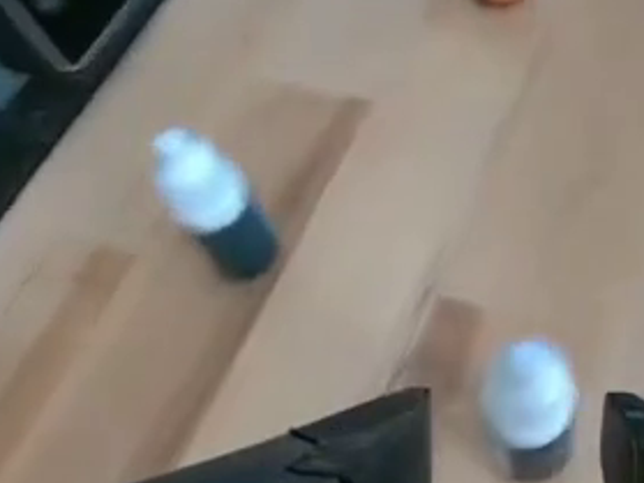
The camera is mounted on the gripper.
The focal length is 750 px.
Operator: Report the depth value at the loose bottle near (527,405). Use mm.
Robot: 132
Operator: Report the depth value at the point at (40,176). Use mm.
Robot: 257
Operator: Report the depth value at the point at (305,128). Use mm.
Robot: 239
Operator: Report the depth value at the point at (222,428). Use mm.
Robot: 190
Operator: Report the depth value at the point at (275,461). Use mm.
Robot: 75
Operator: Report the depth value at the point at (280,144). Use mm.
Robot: 238
